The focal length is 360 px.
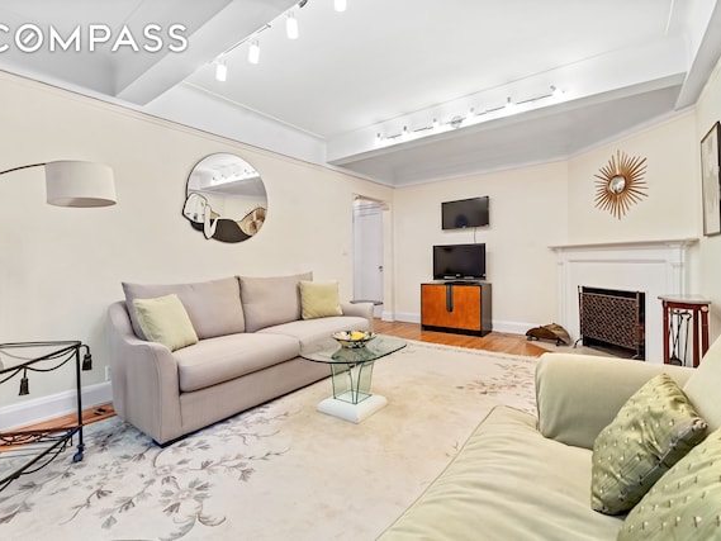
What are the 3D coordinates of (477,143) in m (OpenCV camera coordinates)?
(1.52, -1.65, 4.61)

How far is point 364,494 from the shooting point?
5.34 ft

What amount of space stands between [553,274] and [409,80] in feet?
10.5

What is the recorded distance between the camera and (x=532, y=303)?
4.96 metres

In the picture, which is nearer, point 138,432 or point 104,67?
point 138,432

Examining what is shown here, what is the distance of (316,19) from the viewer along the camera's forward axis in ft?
7.99

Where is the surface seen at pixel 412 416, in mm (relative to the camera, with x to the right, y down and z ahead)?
(353, 988, 2407)

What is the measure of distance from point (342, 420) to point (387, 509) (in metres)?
0.87

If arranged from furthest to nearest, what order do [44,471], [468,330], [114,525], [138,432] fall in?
[468,330], [138,432], [44,471], [114,525]

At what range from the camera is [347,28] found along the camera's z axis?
2.54m

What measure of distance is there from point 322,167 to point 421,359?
284cm

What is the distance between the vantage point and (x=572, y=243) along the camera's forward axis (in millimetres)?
4578

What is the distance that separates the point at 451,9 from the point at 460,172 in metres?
3.29

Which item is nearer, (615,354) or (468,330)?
(615,354)

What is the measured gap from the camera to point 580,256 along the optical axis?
4.30 meters

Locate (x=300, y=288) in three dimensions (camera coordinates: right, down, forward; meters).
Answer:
(-0.65, 0.19, 3.89)

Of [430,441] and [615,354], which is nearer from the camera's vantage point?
[430,441]

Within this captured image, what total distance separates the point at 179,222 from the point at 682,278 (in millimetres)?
4705

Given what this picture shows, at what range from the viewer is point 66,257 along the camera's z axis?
264 cm

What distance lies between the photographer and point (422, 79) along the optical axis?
10.8 ft

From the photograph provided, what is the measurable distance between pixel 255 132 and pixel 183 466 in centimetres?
332

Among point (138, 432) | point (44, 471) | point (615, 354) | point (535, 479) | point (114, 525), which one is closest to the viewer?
point (535, 479)

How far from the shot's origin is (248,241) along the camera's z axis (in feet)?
12.9
